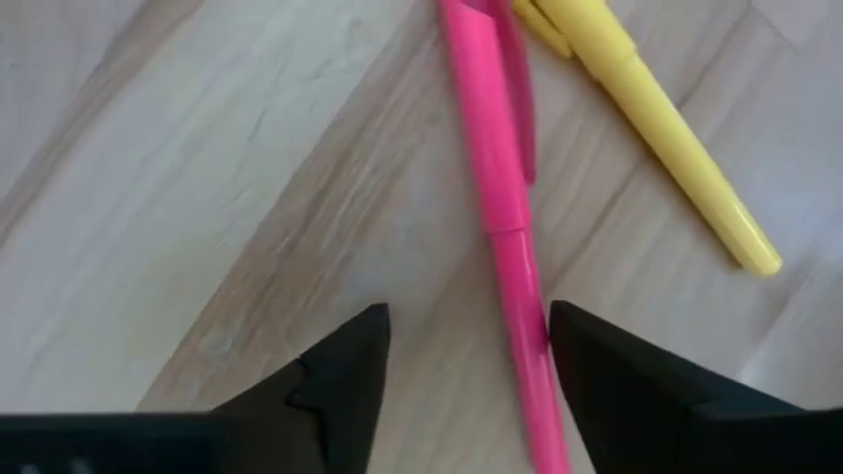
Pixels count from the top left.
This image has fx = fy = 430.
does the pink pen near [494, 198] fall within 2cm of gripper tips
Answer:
Nope
